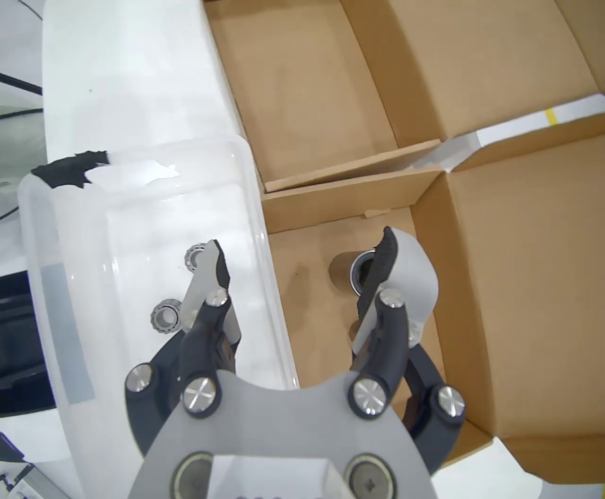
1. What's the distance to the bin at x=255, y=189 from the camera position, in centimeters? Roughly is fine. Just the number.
19
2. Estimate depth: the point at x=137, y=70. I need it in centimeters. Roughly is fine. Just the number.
28
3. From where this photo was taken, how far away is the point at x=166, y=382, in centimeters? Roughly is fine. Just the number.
7
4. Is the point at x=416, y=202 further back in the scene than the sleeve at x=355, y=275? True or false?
true
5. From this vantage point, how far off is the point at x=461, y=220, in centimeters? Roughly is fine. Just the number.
23
